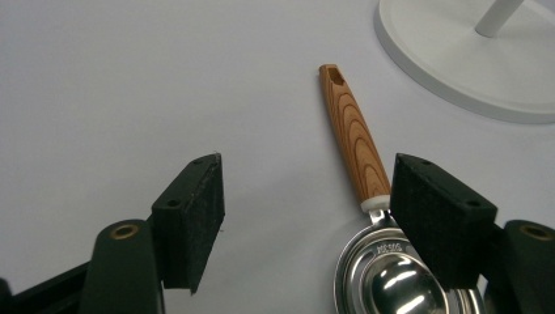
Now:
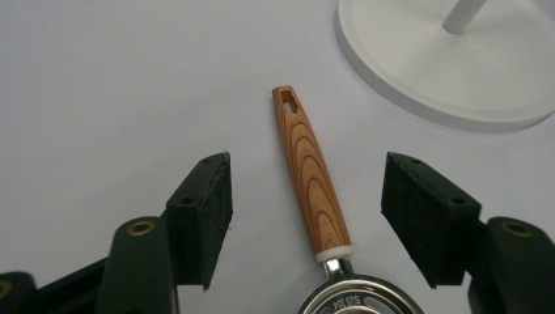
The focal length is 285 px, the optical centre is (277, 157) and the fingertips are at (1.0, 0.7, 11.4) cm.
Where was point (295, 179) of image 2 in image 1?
[342, 138]
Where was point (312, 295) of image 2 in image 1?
[356, 238]
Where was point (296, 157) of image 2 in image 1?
[343, 120]
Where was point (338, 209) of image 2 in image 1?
[381, 164]
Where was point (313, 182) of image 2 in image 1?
[360, 141]
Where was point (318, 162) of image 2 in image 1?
[363, 126]
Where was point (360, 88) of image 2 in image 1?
[398, 75]
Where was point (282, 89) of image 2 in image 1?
[328, 66]
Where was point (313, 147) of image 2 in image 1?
[358, 113]
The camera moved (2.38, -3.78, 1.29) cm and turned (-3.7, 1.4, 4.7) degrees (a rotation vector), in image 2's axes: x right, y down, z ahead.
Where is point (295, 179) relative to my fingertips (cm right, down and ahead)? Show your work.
Same point in image 1: (342, 138)
Lens distortion: small
Without the rotation = (342, 138) rotated by (3.7, -1.4, -4.7) degrees = (333, 115)
Parallax in y = 115 - 179 = -64 px
Pixels from centre = 115 - 157 = -42 px
Depth = (focal length * move down - pixels from centre * move ahead) / parallax = (285 * (-3.78) - (-42) * 1.29) / (-64) = (-1077.3 - (-54.18)) / (-64) = -1023.12 / (-64) = 16.0 cm
Right of the camera = (x - centre x) * depth / focal length = (295 - 277) * 16.0 / 285 = 1.0 cm
Down from the camera = (y - centre y) * depth / focal length = (179 - 157) * 16.0 / 285 = 1.2 cm
Offset = (right, down, depth) - fingertips = (1.0, 1.2, 16.0) - (1.0, 0.7, 11.4) = (0.0, 0.5, 4.6) cm
Between the fingers? no
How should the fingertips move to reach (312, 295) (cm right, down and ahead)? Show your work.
Same point in image 1: (356, 238)
Lens distortion: small
Without the rotation = (356, 238) rotated by (3.7, -1.4, -4.7) degrees = (353, 212)
Parallax in y = 212 - 295 = -83 px
Pixels from centre = 212 - 157 = 55 px
Depth = (focal length * move down - pixels from centre * move ahead) / parallax = (285 * (-3.78) - 55 * 1.29) / (-83) = (-1077.3 - 70.95) / (-83) = -1148.25 / (-83) = 13.8 cm
Right of the camera = (x - centre x) * depth / focal length = (312 - 277) * 13.8 / 285 = 1.7 cm
Down from the camera = (y - centre y) * depth / focal length = (295 - 157) * 13.8 / 285 = 6.7 cm
Offset = (right, down, depth) - fingertips = (1.7, 6.7, 13.8) - (1.0, 0.7, 11.4) = (0.7, 6.0, 2.4) cm
Between the fingers? no
